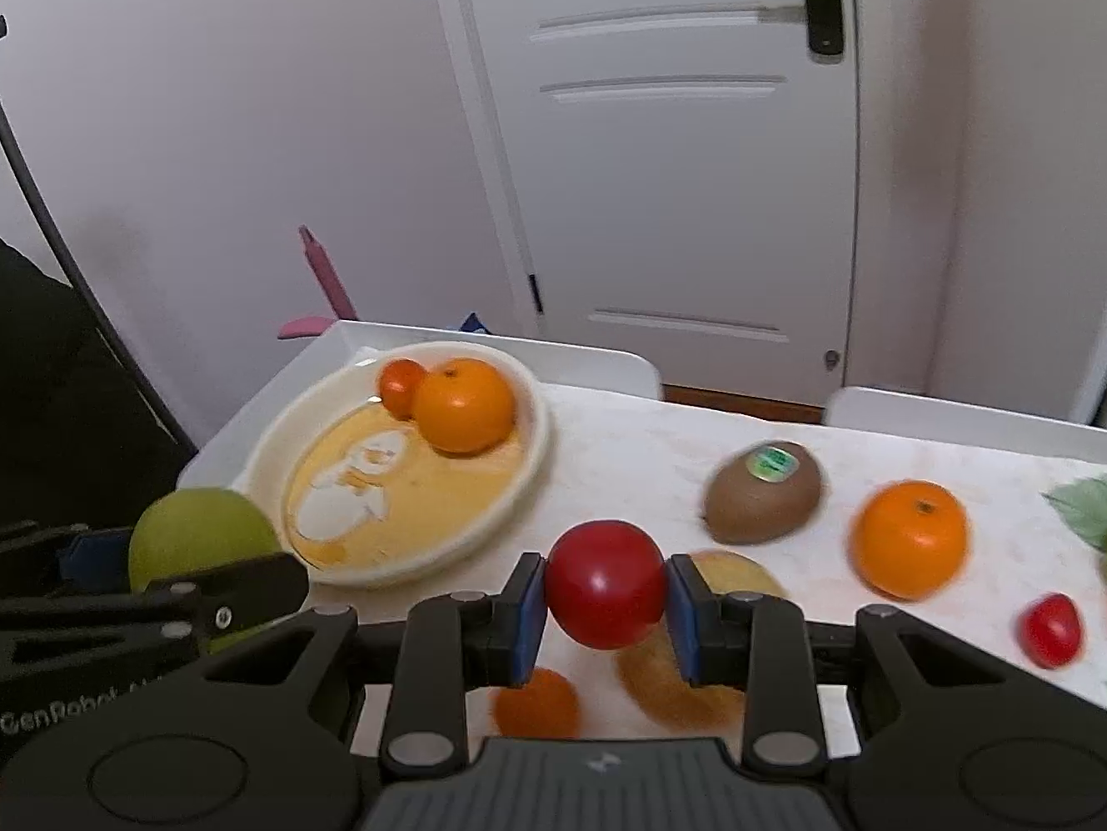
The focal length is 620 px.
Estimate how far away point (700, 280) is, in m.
1.305
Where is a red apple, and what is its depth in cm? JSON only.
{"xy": [606, 595], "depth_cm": 12.9}
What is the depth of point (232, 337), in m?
0.823
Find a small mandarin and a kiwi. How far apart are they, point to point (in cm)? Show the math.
Small mandarin: pixel (400, 387), depth ≈ 39.0 cm
Kiwi: pixel (765, 493), depth ≈ 28.4 cm
Offset in the image plane ≈ 21.6 cm
Depth offset = 39.0 − 28.4 = 10.6 cm
Straight-line distance = √(offset in the image plane² + depth offset²) = √(21.6² + 10.6²) = 24.1 cm
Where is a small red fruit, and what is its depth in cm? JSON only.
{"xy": [1052, 631], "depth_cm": 21.0}
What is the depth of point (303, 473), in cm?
37.9
